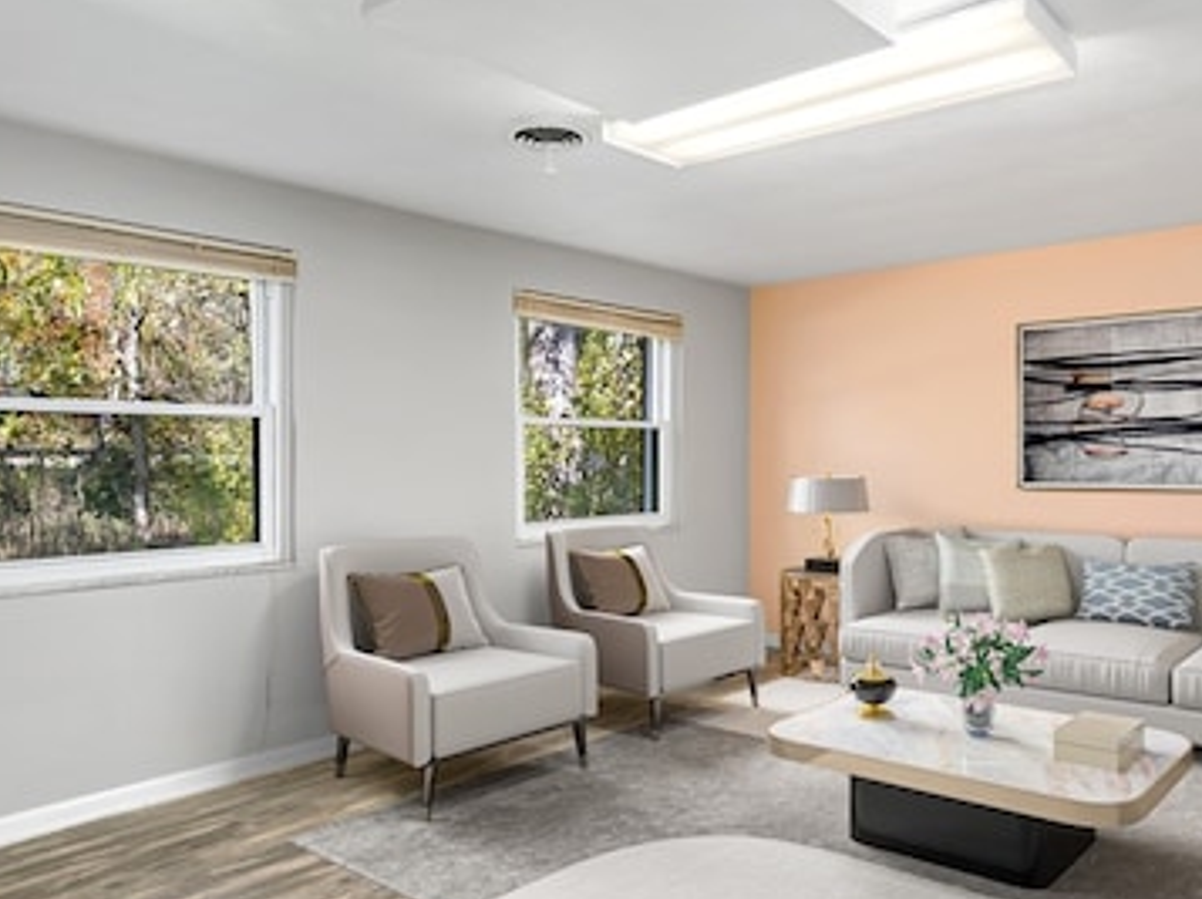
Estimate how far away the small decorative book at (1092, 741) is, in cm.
302.7
